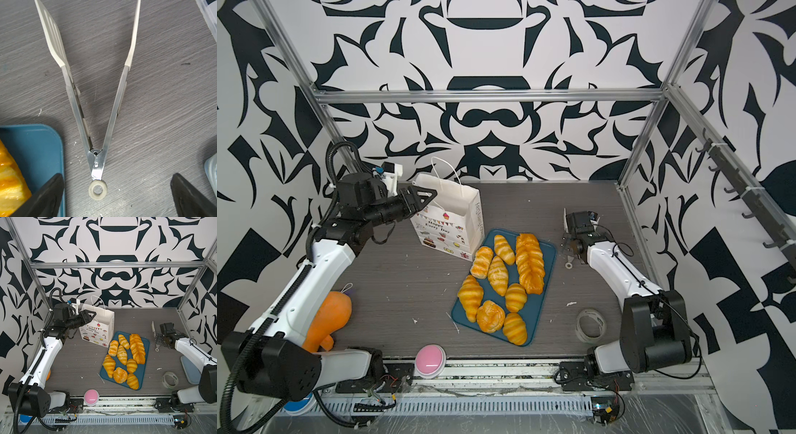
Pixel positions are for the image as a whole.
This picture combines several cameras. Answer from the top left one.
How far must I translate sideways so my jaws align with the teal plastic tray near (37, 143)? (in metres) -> Roughly 0.120 metres left.
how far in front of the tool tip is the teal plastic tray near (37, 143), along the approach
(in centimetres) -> 8.2 centimetres.
